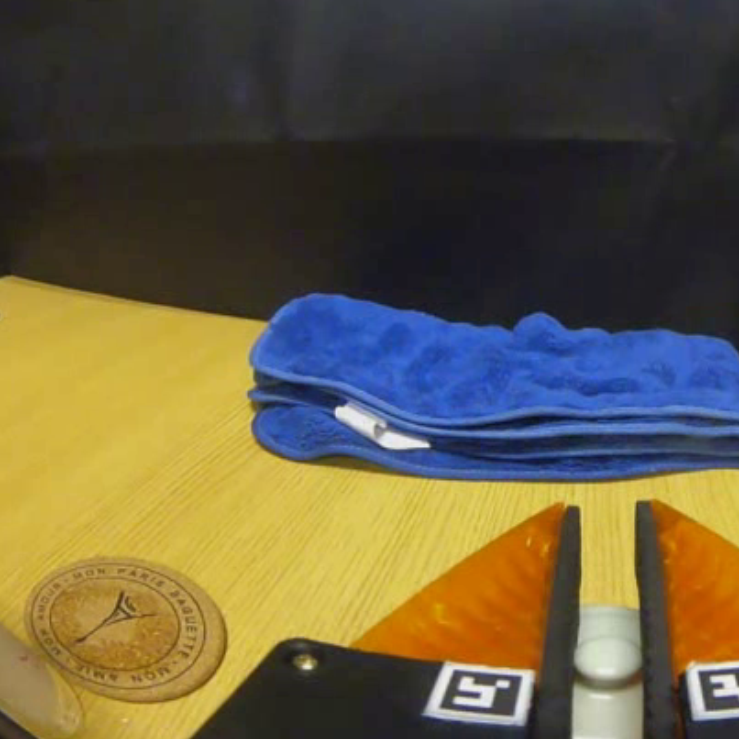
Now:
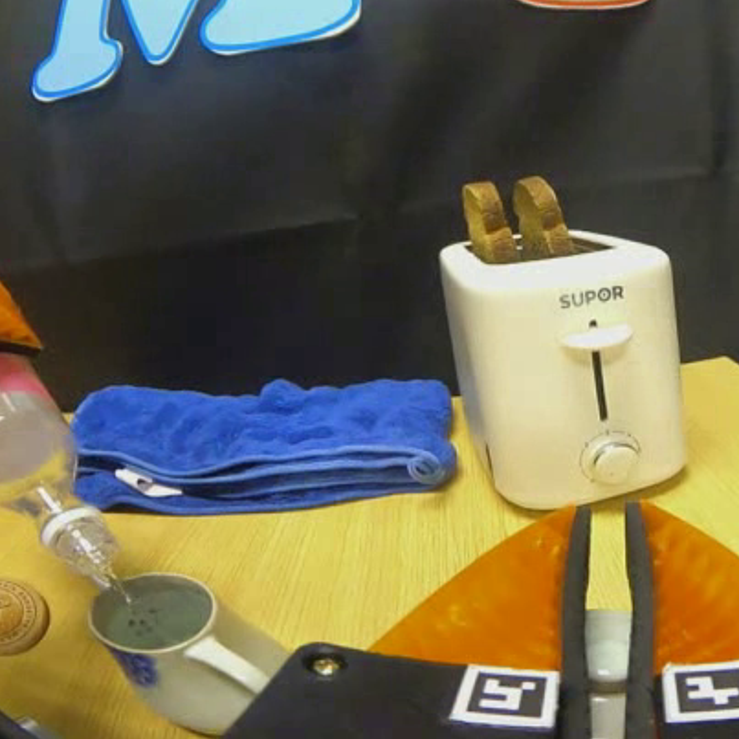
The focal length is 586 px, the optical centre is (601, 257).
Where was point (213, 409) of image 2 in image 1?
[461, 340]
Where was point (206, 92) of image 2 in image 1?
out of view
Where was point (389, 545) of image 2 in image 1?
[731, 530]
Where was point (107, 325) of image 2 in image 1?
[319, 222]
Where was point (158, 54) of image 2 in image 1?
out of view
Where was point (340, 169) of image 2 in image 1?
[667, 89]
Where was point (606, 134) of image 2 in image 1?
out of view
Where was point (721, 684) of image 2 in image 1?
on the gripper
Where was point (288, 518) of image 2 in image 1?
[586, 490]
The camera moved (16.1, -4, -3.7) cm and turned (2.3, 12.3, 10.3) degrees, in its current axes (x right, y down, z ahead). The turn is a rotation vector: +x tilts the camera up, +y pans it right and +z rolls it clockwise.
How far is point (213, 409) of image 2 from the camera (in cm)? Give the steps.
Match in image 1: (461, 340)
Lens distortion: too large to triangulate
Depth by eye ≈ 40.3 cm
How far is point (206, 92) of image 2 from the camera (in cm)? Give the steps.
Match in image 1: out of view, so can't triangulate
Depth by eye ≈ 41.6 cm
